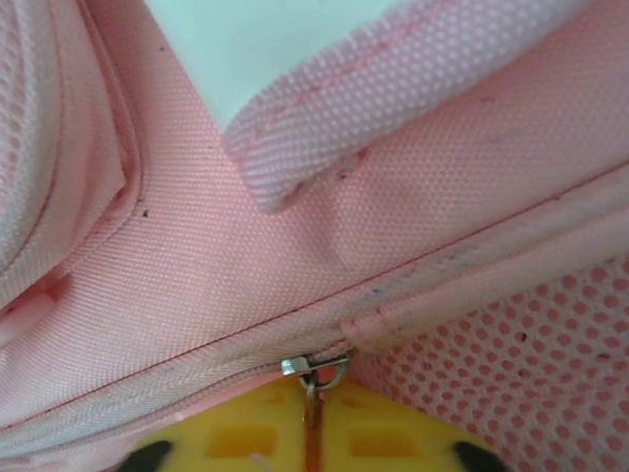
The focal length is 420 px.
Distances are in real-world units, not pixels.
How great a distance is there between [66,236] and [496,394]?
0.08 metres

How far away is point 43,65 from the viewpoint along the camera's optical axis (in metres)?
0.06

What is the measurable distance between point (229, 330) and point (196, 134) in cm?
3.6

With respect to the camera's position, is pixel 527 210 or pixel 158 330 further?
pixel 158 330

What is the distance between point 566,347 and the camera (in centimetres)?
6.9

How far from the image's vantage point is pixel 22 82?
0.06 metres

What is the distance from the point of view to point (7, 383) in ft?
0.31

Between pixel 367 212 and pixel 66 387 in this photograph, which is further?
pixel 66 387

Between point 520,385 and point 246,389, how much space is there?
0.05 meters

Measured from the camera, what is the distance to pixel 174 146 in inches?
3.03

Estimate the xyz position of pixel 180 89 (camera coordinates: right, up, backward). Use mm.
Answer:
(-25, 28, -78)

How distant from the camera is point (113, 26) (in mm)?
80

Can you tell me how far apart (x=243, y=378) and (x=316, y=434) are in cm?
1.7

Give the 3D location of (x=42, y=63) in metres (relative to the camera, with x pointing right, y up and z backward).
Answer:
(-0.042, 0.027, -0.063)

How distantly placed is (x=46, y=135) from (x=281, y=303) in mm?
45

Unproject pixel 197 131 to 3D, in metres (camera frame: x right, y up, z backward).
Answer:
(-0.021, 0.019, -0.076)

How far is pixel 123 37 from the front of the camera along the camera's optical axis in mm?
80

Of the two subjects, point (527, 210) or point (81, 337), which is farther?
point (81, 337)

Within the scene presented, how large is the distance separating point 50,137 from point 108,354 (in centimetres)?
4.5

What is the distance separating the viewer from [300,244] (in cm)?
6.6

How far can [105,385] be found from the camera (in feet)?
0.29
